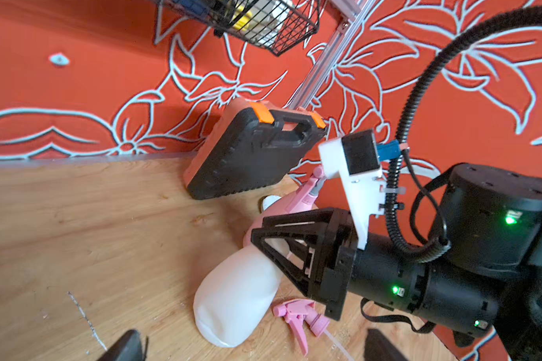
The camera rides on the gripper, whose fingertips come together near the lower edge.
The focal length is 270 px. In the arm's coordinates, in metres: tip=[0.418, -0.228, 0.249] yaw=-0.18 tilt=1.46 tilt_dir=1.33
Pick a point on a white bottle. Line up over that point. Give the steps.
White bottle: at (233, 291)
Going straight down, the gripper lands: below the image
Offset right in the image ≈ 0.051 m
Offset up in the image ≈ 0.135 m
Image right, in the arm's axes = (cos(yaw), sin(yaw)) = (cos(-0.18), sin(-0.18)) = (0.984, -0.179)
Image up, in the arm's axes = (-sin(yaw), cos(yaw)) = (0.179, 0.984)
Move = offset right × image right + offset up × image up = 0.051 × (0.984, -0.179) + 0.135 × (0.179, 0.984) = (0.074, 0.124) m
New position = tip + move = (0.418, -0.228) + (0.074, 0.124) = (0.492, -0.104) m
Distance to move = √(0.074² + 0.124²) = 0.144 m
Already lined up (within 0.02 m)? 0.144 ≥ 0.02, so no
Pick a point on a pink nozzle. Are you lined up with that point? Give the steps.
Pink nozzle: at (298, 319)
Going straight down, the gripper lands: below the image
Offset right in the image ≈ 0.188 m
Offset up in the image ≈ 0.181 m
Image right, in the arm's axes = (cos(yaw), sin(yaw)) = (cos(-0.18), sin(-0.18)) = (0.984, -0.179)
Image up, in the arm's axes = (-sin(yaw), cos(yaw)) = (0.179, 0.984)
Move = offset right × image right + offset up × image up = 0.188 × (0.984, -0.179) + 0.181 × (0.179, 0.984) = (0.217, 0.144) m
New position = tip + move = (0.418, -0.228) + (0.217, 0.144) = (0.635, -0.084) m
Distance to move = √(0.217² + 0.144²) = 0.260 m
Lined up (within 0.02 m)? 0.260 ≥ 0.02, so no
